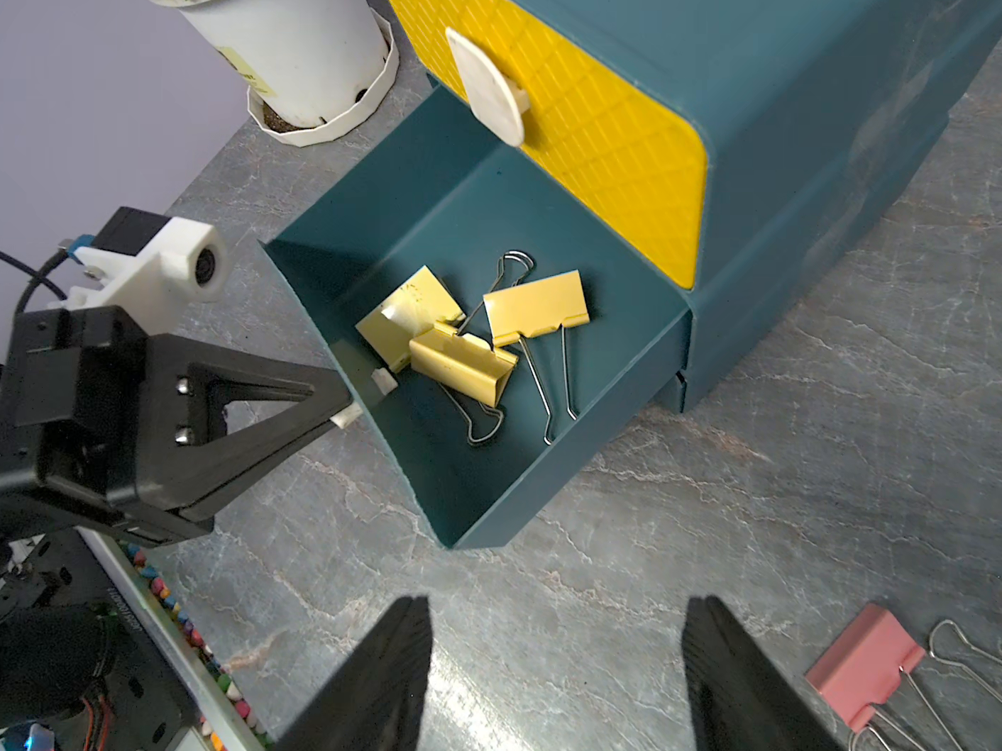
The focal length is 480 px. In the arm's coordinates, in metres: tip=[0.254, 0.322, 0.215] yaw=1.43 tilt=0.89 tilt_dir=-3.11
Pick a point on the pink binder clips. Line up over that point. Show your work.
Pink binder clips: at (862, 659)
Spot straight below the gripper: (628, 597)
Offset right in the image ≈ 0.111 m
Offset up in the image ≈ -0.024 m
Image right, in the arm's axes = (cos(yaw), sin(yaw)) = (cos(1.43), sin(1.43)) = (0.140, 0.990)
Image up, in the arm's axes = (-sin(yaw), cos(yaw)) = (-0.990, 0.140)
Move = offset right × image right + offset up × image up = 0.111 × (0.140, 0.990) + (-0.024) × (-0.990, 0.140) = (0.039, 0.107) m
Goal = tip + move = (0.254, 0.322) + (0.039, 0.107) = (0.293, 0.429) m
Distance to move = √(0.039² + 0.107²) = 0.114 m
Already lined up (within 0.02 m)? 0.114 ≥ 0.02, so no
